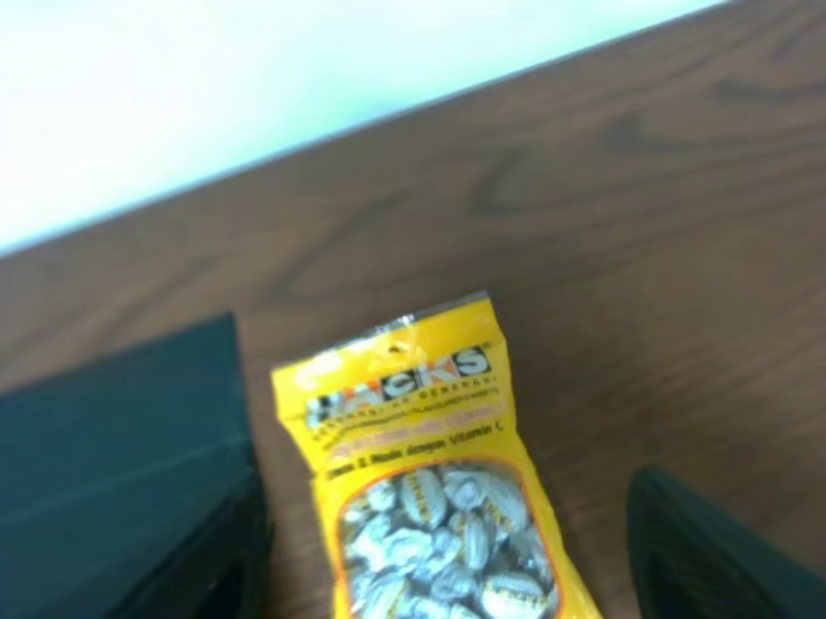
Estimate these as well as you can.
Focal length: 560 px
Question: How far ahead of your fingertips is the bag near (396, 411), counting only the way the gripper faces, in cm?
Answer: 13.6

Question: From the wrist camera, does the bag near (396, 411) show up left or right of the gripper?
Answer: left

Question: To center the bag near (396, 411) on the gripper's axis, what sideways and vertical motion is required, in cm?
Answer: left 2.0 / down 7.5

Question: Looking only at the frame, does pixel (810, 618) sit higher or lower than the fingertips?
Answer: lower

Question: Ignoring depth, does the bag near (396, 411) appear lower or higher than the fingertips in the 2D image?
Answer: higher

